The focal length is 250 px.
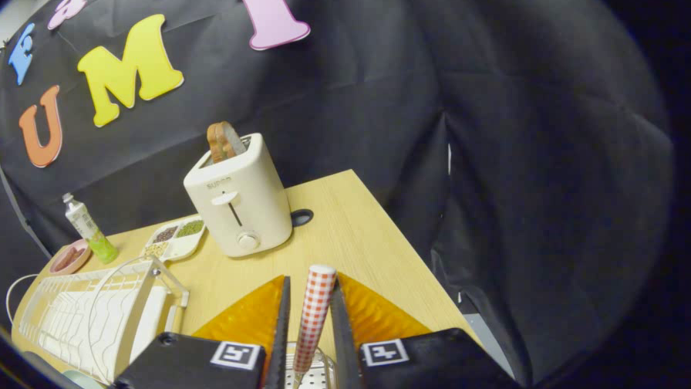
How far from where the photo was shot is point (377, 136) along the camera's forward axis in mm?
724

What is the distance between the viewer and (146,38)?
1.247 ft

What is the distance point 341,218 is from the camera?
431 millimetres

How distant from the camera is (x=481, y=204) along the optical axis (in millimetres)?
699

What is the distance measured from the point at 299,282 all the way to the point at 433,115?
69.8 centimetres

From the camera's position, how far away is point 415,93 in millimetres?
690

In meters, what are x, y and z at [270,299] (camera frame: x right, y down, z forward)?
(-0.036, 0.062, 0.112)

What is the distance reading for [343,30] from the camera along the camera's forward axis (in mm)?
557

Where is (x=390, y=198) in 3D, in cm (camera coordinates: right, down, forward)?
(15.2, 1.7, 82.6)

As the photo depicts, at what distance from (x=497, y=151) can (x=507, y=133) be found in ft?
0.24

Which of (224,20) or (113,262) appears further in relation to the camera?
(224,20)

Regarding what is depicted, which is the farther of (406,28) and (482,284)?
(482,284)

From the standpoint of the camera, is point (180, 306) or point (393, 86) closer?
point (180, 306)

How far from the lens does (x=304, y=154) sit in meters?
0.69

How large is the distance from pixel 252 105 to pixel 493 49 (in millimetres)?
639

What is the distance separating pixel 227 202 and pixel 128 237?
51.2 cm

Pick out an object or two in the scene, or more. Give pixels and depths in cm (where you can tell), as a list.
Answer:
- divided snack tray [175,238]: 43.4 cm
- dish rack [94,318]
- tube [90,228]
- small wooden table [348,236]: 38.2 cm
- toaster [239,206]: 32.2 cm

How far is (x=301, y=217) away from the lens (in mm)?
455
